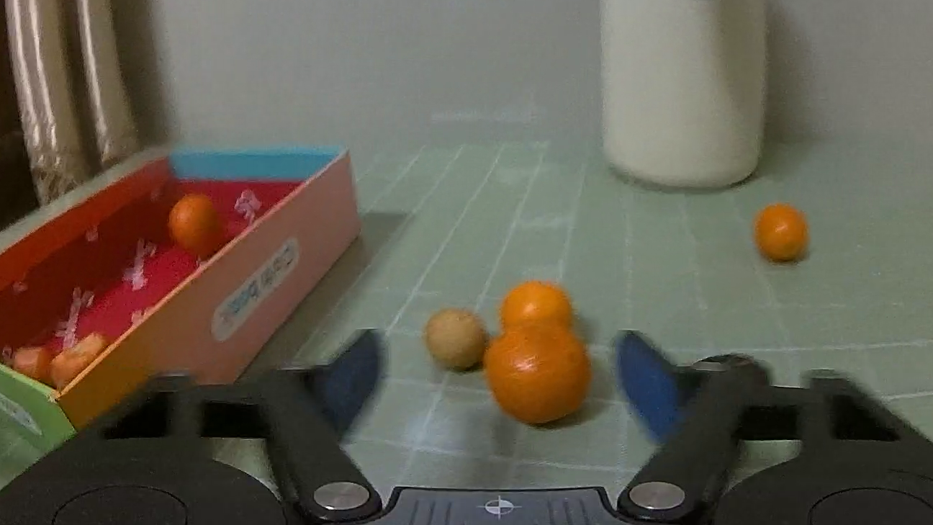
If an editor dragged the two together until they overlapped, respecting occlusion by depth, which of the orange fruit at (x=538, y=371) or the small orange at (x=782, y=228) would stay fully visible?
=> The orange fruit.
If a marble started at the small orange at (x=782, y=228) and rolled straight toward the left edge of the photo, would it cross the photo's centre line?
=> Yes.
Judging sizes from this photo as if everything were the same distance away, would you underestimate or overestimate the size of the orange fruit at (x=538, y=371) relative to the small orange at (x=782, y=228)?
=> Overestimate.
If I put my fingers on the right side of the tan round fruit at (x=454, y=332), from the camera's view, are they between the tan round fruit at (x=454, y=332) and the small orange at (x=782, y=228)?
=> Yes.
